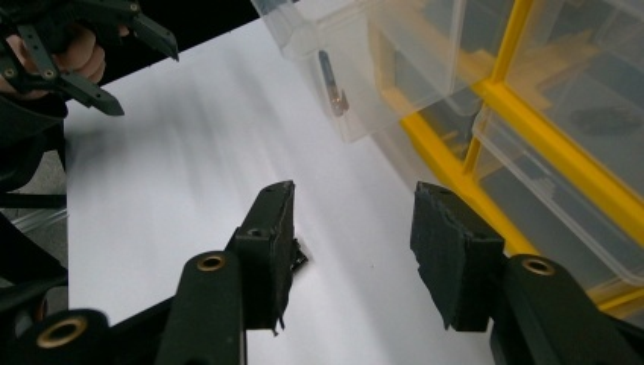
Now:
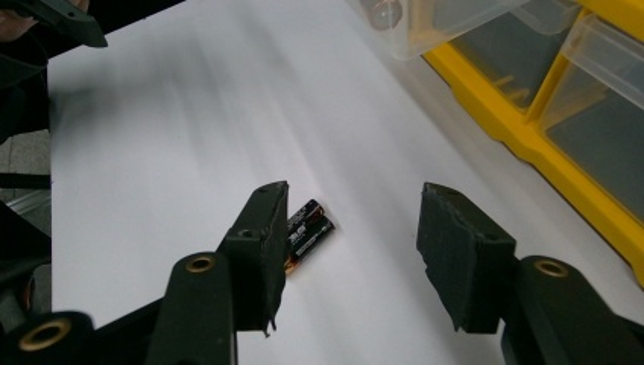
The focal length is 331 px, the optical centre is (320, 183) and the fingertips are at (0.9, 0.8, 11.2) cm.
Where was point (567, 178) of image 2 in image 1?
[493, 221]
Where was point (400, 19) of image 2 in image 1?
[347, 109]
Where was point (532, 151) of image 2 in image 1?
[468, 197]
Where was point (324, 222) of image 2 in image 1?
[298, 255]
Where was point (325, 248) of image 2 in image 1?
[301, 276]
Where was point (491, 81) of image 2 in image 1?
[439, 136]
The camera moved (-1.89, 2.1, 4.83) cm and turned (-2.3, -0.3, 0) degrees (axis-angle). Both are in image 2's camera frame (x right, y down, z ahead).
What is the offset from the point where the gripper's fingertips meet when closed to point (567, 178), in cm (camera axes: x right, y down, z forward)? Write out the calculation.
Match in image 1: (493, 221)
Lens distortion: small
Without the rotation = (493, 221) rotated by (2.3, 0.3, 0) degrees = (495, 208)
Parallax in x = 495 - 567 = -72 px
Pixels from centre = 495 - 320 = 175 px
Depth = (focal length × move right - pixels from centre × move ahead) / parallax = (331 × (-1.89) - 175 × 4.83) / (-72) = (-625.59 - 845.25) / (-72) = -1470.84 / (-72) = 20.4 cm
Right of the camera ≈ 15.4 cm
Down from the camera ≈ -0.3 cm
From the fingertips = (right, down, depth) - fingertips = (15.4, -0.3, 20.4) - (0.9, 0.8, 11.2) = (14.5, -1.1, 9.2) cm
Would closing now pinch that exact spot? no
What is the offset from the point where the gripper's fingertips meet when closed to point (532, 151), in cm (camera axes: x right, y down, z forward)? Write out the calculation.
Match in image 1: (468, 197)
Lens distortion: small
Without the rotation = (468, 197) rotated by (2.3, 0.3, 0) degrees = (470, 184)
Parallax in x = 470 - 532 = -62 px
Pixels from centre = 470 - 320 = 150 px
Depth = (focal length × move right - pixels from centre × move ahead) / parallax = (331 × (-1.89) - 150 × 4.83) / (-62) = (-625.59 - 724.5) / (-62) = -1350.09 / (-62) = 21.8 cm
Right of the camera ≈ 14.1 cm
Down from the camera ≈ -2.2 cm
From the fingertips = (right, down, depth) - fingertips = (14.1, -2.2, 21.8) - (0.9, 0.8, 11.2) = (13.2, -3.0, 10.6) cm
Would closing now pinch that exact spot? no
